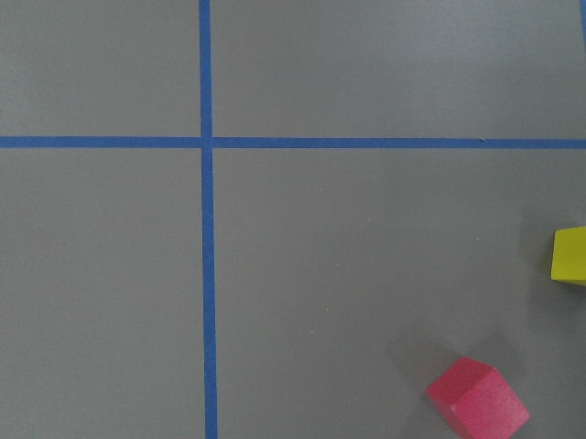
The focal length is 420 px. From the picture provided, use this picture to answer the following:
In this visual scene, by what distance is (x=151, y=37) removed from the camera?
0.378m

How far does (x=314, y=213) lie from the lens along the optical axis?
38.3 cm

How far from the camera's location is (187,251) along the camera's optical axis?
364 mm

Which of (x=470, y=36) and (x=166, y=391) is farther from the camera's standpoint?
(x=470, y=36)

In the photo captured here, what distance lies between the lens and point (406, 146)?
0.402 metres

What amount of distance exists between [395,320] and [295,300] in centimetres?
9.3

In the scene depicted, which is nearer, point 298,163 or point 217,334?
point 217,334

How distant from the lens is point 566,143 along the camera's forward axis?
426 mm

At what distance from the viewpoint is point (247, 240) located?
0.372 metres

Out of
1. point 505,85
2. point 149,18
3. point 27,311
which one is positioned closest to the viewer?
point 27,311

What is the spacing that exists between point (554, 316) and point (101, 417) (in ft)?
1.360

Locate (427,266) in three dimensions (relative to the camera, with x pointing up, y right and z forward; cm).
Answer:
(-4.2, 12.4, 39.3)

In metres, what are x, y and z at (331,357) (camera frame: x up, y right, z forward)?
(-0.119, 0.034, 0.372)

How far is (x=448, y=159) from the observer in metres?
0.406

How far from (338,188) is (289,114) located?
8.1 centimetres

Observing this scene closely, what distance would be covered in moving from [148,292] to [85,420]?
11.1 cm

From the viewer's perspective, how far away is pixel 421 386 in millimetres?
380

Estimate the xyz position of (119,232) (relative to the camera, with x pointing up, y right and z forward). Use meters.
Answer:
(-0.010, -0.146, 0.358)

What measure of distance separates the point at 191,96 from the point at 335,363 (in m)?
0.268

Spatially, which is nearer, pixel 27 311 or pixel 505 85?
pixel 27 311

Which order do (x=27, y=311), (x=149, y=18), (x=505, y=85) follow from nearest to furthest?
(x=27, y=311) → (x=149, y=18) → (x=505, y=85)

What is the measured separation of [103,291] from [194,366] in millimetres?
98

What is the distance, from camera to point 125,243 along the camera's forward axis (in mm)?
357
